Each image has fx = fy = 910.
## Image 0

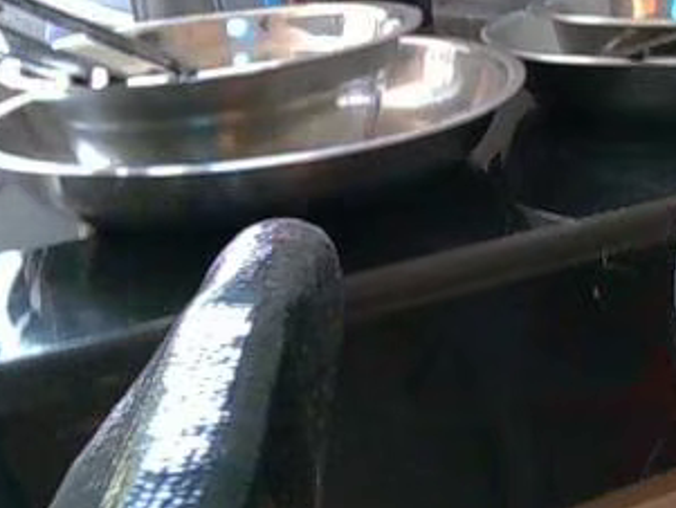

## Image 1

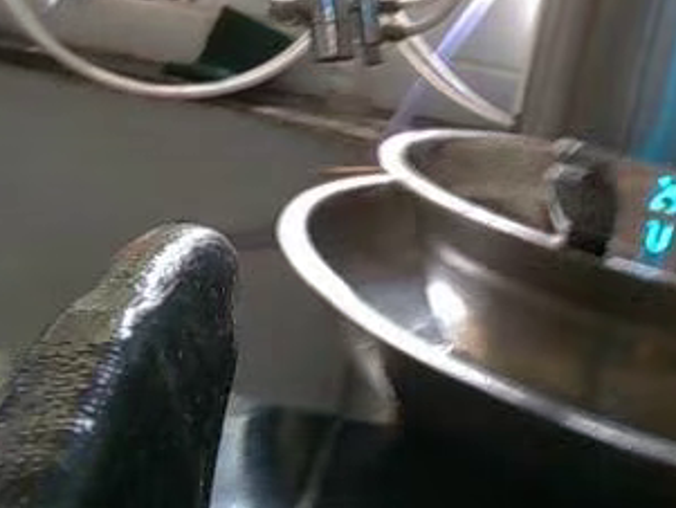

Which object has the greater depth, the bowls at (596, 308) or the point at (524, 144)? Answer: The point at (524, 144).
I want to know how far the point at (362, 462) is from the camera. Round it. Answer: 19 cm.
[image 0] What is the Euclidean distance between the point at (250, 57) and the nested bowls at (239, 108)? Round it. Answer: 10 cm.
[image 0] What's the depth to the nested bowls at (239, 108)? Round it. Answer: 28 cm.
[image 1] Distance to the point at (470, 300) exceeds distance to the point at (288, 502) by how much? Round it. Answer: 3 cm.
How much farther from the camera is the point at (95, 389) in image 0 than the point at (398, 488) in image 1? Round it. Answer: 6 cm.
